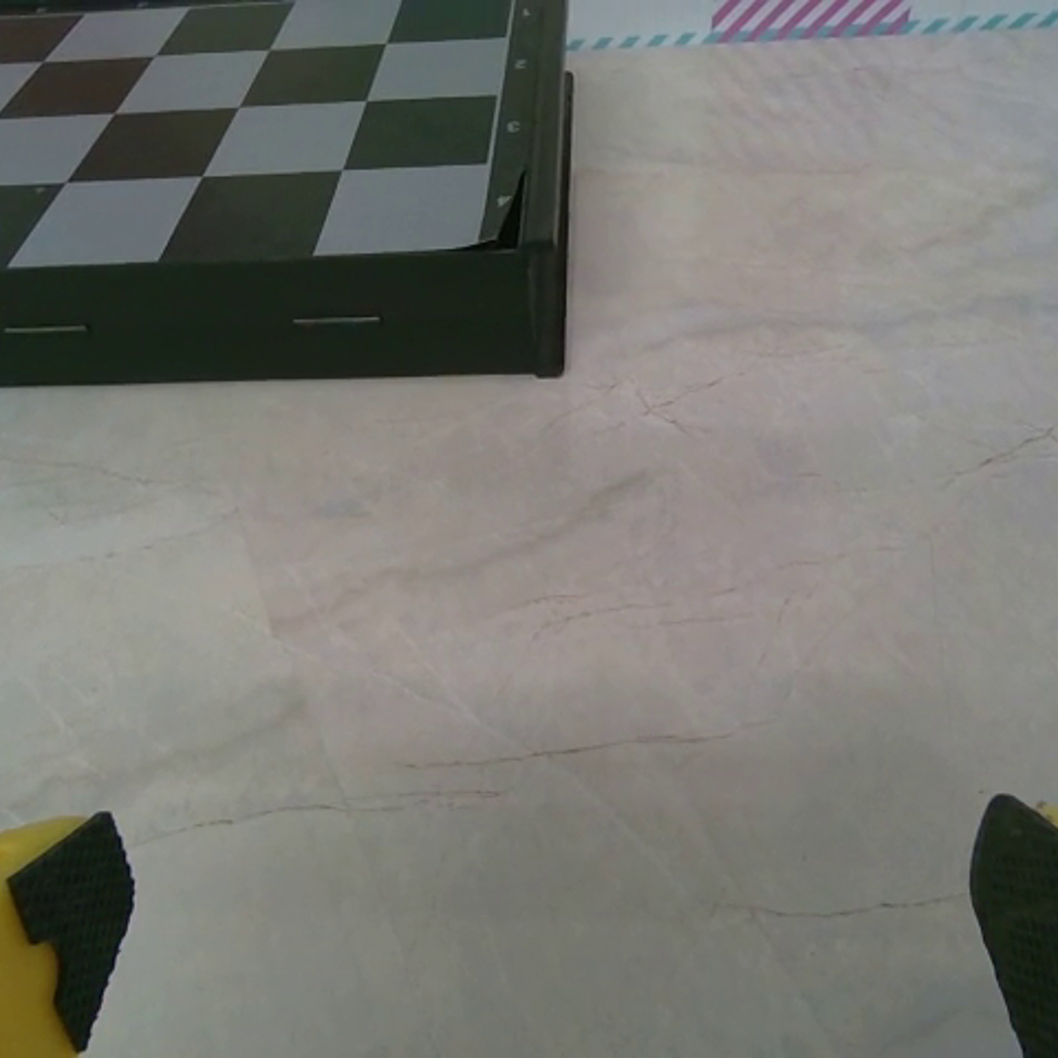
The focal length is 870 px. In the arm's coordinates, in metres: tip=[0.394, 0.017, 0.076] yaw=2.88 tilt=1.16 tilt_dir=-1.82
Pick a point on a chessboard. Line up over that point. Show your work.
Chessboard: at (87, 188)
Spot straight below the gripper: (569, 1000)
Gap right in the image ≈ -0.128 m
Gap up in the image ≈ 0.195 m
Image right, in the arm's axes = (cos(yaw), sin(yaw)) = (cos(2.88), sin(2.88)) = (-0.966, 0.259)
Image up, in the arm's axes = (-sin(yaw), cos(yaw)) = (-0.259, -0.966)
Move = gap right * image right + gap up * image up = -0.128 * (-0.966, 0.259) + 0.195 * (-0.259, -0.966) = (0.073, -0.222) m
New position = tip + move = (0.394, 0.017) + (0.073, -0.222) = (0.467, -0.205) m
Length of the move = sqrt(0.073^2 + (-0.222)^2) = 0.234 m
Lined up before the move (within 0.02 m)? 0.234 >= 0.02, so no
